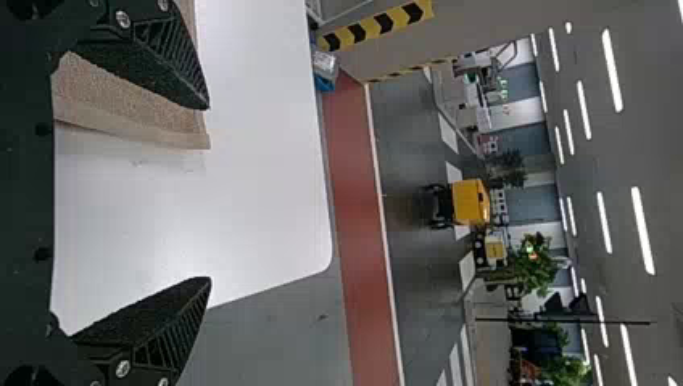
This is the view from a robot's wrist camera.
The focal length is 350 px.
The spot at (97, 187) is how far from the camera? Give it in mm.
265 millimeters
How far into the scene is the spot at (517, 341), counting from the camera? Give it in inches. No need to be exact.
462 inches
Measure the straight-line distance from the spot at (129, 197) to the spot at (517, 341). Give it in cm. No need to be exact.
1388 centimeters
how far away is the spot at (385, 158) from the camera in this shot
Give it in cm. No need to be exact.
342 centimeters
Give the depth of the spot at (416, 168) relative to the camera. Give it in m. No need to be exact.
4.45 meters
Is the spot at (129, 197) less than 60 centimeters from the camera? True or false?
True
